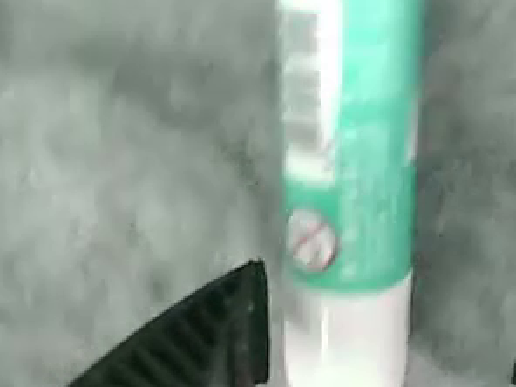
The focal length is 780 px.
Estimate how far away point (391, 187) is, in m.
0.11
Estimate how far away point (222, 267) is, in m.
0.14
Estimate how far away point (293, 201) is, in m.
0.12
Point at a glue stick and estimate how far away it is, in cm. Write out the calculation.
Position in the image: (347, 133)
Opposite edges: (283, 136), (417, 136)
Apparent size = 417 − 283 = 134 px
Real size ≈ 2.0 cm
Distance = focal length × real size / apparent size = 780 × 2.0 / 134 = 11.6 cm
